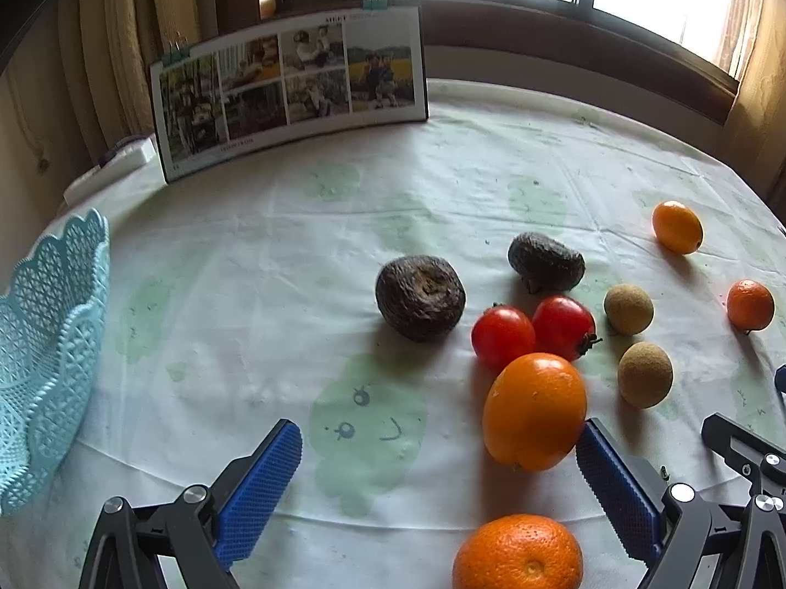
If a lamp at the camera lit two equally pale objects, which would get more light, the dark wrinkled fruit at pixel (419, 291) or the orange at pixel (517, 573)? the orange
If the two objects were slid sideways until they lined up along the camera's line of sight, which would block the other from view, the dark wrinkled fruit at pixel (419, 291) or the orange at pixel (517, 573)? the orange
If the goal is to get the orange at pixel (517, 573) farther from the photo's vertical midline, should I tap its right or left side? left
